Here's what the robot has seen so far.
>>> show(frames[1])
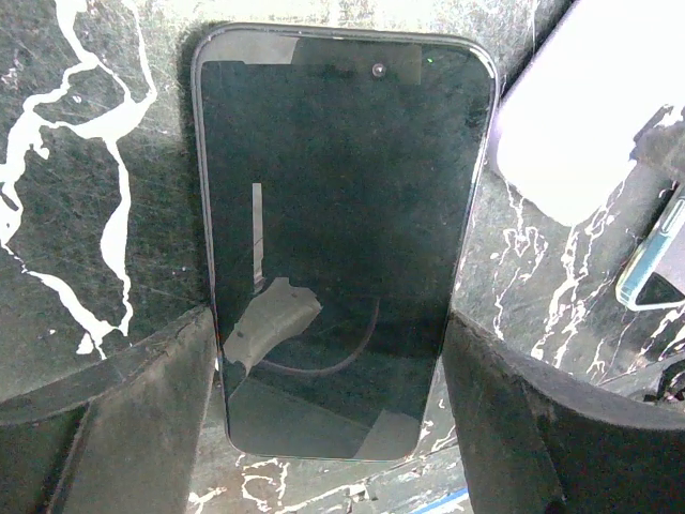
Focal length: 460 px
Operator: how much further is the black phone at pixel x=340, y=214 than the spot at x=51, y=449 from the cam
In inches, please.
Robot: About 2.4 inches
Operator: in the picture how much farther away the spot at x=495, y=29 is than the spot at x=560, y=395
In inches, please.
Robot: About 2.5 inches
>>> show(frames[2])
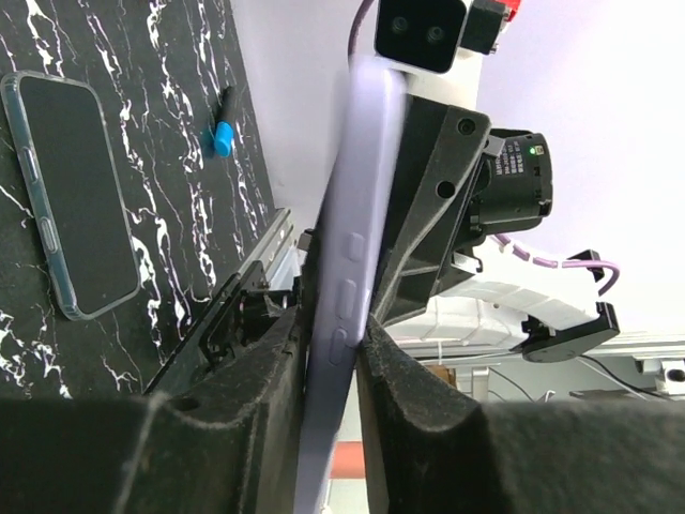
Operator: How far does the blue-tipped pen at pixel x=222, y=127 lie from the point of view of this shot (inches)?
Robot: About 21.1 inches
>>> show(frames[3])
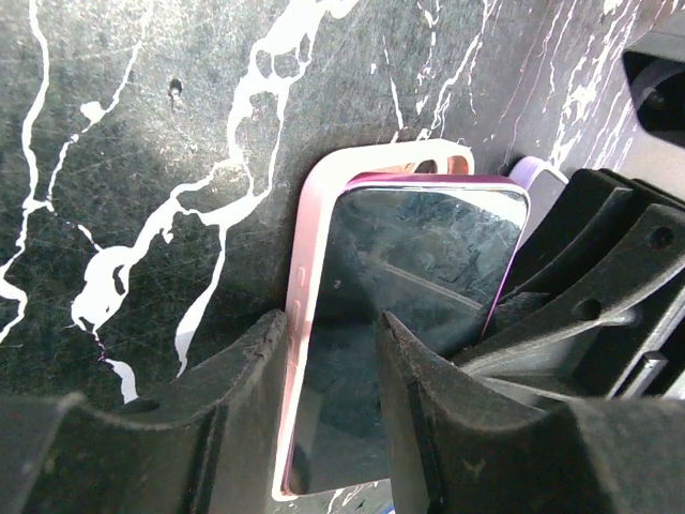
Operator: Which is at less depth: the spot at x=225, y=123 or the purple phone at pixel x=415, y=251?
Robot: The spot at x=225, y=123
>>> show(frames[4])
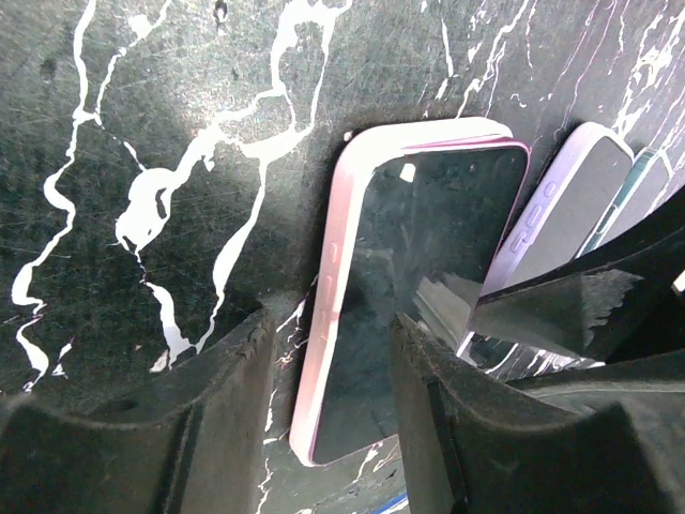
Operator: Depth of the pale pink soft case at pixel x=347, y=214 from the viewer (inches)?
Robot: About 5.1 inches
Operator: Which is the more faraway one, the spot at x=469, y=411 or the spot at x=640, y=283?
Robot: The spot at x=640, y=283
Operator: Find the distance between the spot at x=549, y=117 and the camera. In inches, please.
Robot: About 7.8 inches
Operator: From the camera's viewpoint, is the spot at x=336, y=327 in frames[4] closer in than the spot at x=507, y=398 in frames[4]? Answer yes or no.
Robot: No
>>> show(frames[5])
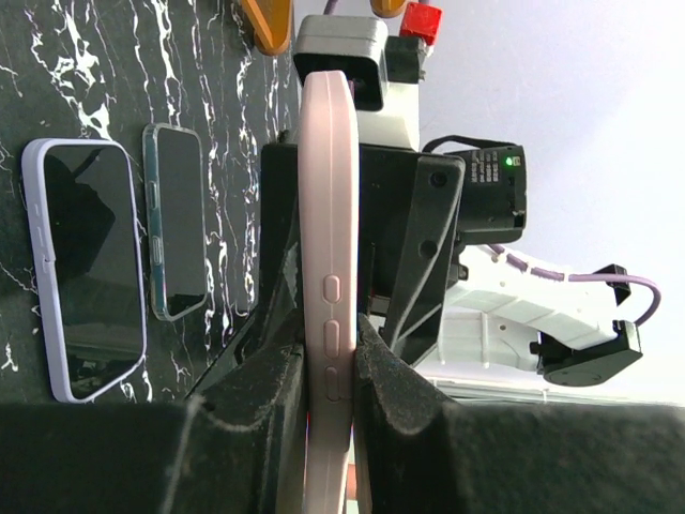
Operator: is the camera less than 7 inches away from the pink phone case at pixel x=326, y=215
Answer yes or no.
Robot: Yes
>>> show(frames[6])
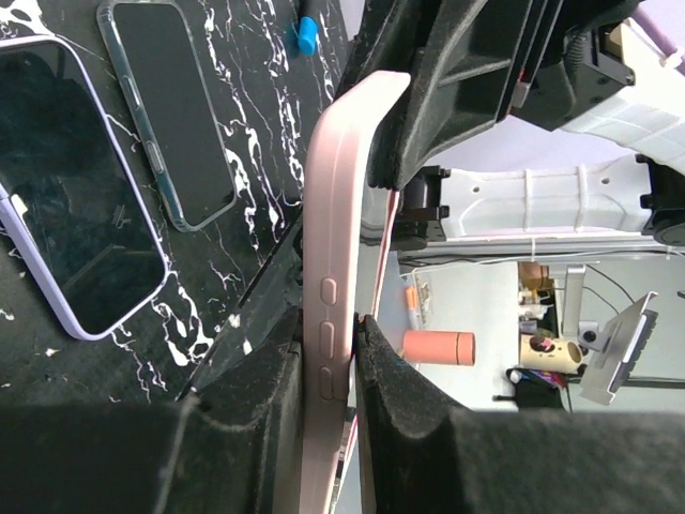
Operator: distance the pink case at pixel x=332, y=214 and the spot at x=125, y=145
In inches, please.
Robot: About 9.7 inches
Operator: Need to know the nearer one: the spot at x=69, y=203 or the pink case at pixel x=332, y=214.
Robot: The pink case at pixel x=332, y=214
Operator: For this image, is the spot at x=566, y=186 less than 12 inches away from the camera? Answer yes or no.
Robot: No
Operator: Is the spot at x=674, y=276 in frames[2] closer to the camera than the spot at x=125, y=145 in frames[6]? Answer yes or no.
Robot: No
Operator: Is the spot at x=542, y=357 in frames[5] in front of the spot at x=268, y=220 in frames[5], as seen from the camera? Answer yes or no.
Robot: No
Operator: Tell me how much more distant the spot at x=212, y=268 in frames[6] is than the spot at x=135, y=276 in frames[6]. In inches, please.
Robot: About 3.4 inches
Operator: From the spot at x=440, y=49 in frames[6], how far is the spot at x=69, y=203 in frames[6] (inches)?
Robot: About 8.0 inches
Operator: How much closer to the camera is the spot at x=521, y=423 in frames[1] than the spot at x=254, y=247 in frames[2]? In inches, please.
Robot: 21.6 inches
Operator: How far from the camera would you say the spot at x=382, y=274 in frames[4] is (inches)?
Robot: About 5.8 inches
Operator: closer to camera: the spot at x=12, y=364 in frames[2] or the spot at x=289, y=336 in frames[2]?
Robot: The spot at x=289, y=336 in frames[2]
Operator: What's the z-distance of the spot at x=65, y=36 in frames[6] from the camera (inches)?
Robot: About 9.9 inches
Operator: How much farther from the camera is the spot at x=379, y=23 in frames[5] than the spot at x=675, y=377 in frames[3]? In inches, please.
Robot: 1.5 inches
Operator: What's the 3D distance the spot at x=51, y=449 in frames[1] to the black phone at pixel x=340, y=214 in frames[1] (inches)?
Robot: About 3.2 inches
